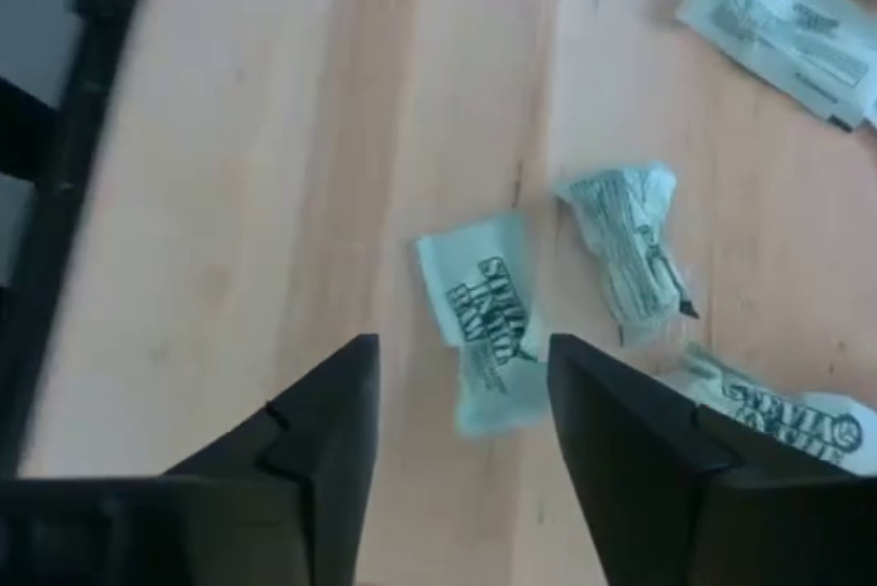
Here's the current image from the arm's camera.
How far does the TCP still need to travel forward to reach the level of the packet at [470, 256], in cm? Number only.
5
